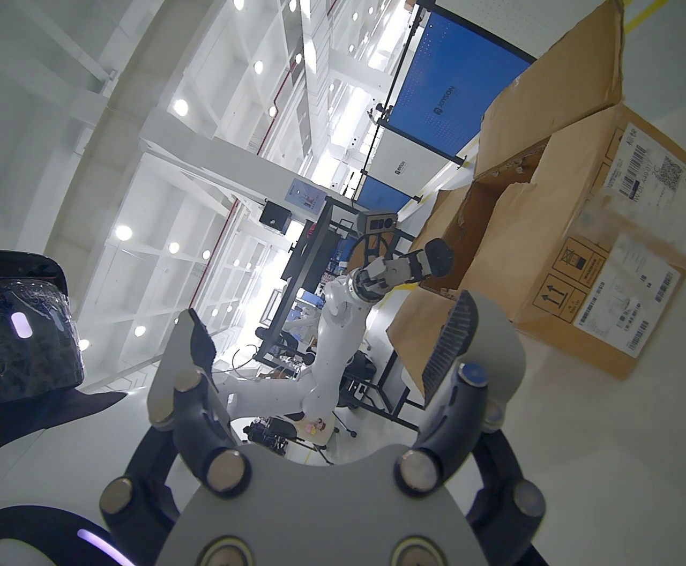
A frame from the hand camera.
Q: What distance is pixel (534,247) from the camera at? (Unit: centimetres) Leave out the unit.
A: 24.9
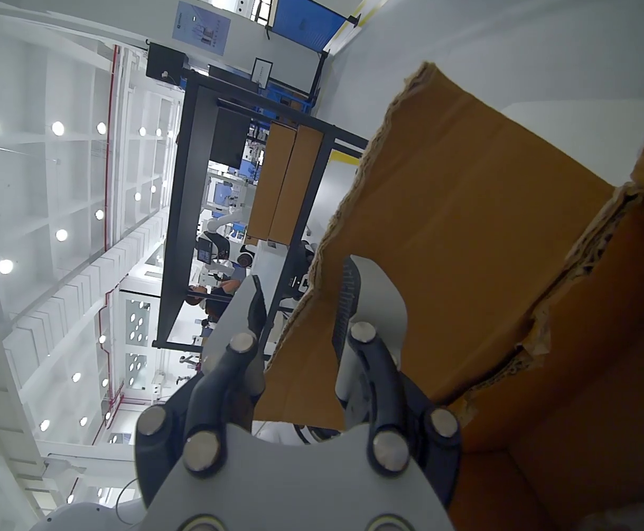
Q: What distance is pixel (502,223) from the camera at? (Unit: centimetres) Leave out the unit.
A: 12.6
